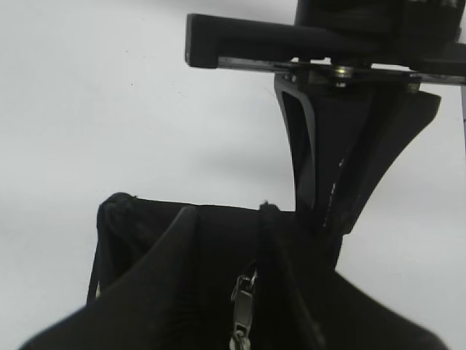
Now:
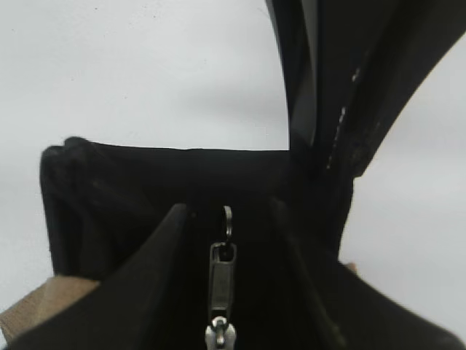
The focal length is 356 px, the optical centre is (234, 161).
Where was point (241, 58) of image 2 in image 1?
[252, 137]
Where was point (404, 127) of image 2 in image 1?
[389, 199]
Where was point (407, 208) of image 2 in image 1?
[394, 271]
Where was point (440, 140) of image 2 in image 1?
[420, 211]
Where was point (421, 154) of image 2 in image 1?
[404, 223]
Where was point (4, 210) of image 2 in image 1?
[46, 257]
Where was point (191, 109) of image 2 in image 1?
[210, 177]
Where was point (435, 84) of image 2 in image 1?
[414, 164]
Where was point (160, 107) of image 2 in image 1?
[184, 174]
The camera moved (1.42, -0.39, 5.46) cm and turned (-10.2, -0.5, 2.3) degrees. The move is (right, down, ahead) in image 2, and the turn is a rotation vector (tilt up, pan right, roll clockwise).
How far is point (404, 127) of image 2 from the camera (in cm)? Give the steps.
In image 1: (389, 199)
Lens distortion: small
Corrected for the turn = (389, 199) rotated by (10.2, 0.5, -2.3) degrees = (393, 129)
Disparity in x = 393 - 404 = -11 px
Pixels from centre = 393 - 234 = 159 px
Depth = (focal length · move right - pixels from centre · move ahead) / disparity = (356 · 1.42 - 159 · 5.46) / (-11) = (505.52 - 868.14) / (-11) = -362.62 / (-11) = 33.0 cm
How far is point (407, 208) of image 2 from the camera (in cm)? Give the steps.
In image 1: (394, 271)
Lens distortion: small
Corrected for the turn = (394, 271) rotated by (10.2, 0.5, -2.3) degrees = (395, 199)
Disparity in x = 395 - 407 = -12 px
Pixels from centre = 395 - 234 = 161 px
Depth = (focal length · move right - pixels from centre · move ahead) / disparity = (356 · 1.42 - 161 · 5.46) / (-12) = (505.52 - 879.06) / (-12) = -373.54 / (-12) = 31.1 cm
